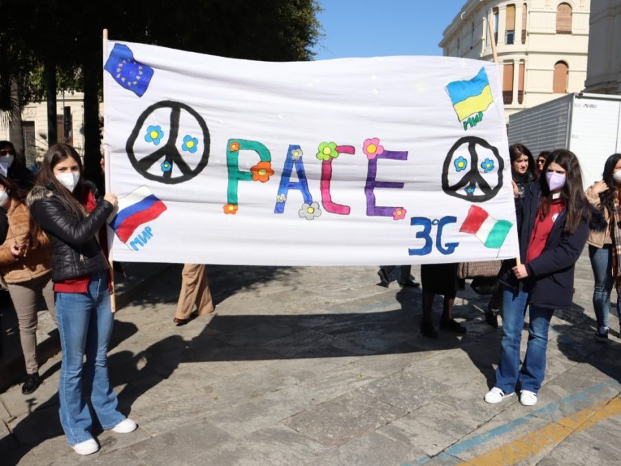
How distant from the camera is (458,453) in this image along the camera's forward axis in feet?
11.7

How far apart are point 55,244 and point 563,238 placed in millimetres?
3428

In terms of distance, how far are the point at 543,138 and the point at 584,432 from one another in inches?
542

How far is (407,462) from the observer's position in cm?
344

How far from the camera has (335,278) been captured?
8.65 m

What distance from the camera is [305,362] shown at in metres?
5.13

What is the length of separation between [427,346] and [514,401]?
1272 mm

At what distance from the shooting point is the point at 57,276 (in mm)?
3454

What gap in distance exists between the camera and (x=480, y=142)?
4.31 metres

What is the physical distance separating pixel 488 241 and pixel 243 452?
7.65 ft

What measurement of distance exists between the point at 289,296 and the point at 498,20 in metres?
41.9

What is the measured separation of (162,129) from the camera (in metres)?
3.86

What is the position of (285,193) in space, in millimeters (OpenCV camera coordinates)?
(-179, -284, 4102)

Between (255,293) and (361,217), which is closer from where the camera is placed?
(361,217)

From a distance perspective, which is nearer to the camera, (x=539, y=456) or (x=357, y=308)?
(x=539, y=456)

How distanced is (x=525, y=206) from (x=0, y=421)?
4.19m

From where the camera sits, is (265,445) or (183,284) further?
(183,284)

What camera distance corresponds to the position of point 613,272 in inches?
222

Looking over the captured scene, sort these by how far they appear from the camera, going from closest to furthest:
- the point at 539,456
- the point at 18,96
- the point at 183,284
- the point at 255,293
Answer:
1. the point at 539,456
2. the point at 183,284
3. the point at 255,293
4. the point at 18,96

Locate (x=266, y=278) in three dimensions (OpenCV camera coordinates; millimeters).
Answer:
(-673, 705, 8659)

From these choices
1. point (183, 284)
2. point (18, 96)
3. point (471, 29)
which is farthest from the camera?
point (471, 29)

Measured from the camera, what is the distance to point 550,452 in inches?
141

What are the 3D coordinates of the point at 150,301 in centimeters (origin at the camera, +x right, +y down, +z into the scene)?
(-210, 90, 743)
